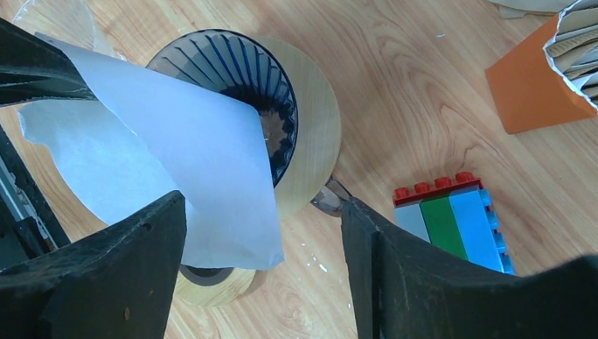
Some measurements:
Q1. Checking: how far is the spot at 476,145 from my camera right now (millimetres)? Roughly is fine.
A1. It's about 308 mm away.

Q2. How far back from the lens is the spot at 221,224 (millimetres)? Roughly is fine.
A2. Maybe 141 mm.

Q3. In terms of distance to the camera, which is greater: the spot at 337,128 or the spot at 417,179?
A3. The spot at 417,179 is deeper.

Q4. Of the spot at 383,295 and the spot at 141,125, which lies nearer to the camera?
A4. The spot at 383,295 is closest.

Q5. What distance is the spot at 124,18 from the camera at (millimetres)? Roughly is fine.
A5. 370 mm from the camera.

